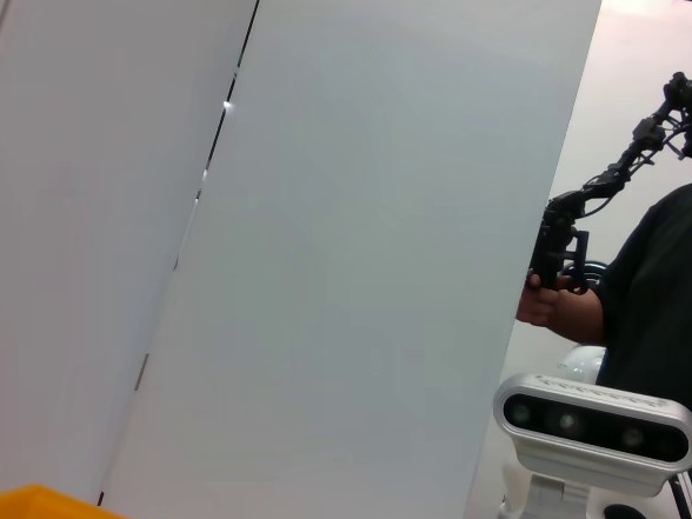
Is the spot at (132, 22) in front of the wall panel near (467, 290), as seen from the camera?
Yes.
